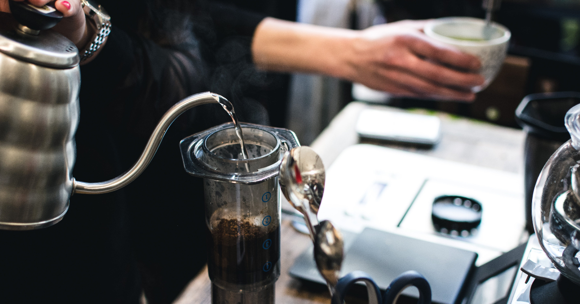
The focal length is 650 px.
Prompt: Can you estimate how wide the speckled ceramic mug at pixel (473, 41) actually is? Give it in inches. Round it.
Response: Roughly 4 inches.

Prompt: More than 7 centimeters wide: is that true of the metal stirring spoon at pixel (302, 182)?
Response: no

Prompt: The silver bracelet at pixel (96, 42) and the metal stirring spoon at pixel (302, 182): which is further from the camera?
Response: That's the silver bracelet.

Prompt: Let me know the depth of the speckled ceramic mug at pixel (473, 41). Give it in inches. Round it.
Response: I'd say 36 inches.

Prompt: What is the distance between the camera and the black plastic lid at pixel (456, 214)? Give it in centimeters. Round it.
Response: About 82 centimeters from the camera.

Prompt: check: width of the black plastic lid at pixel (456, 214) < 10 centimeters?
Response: yes

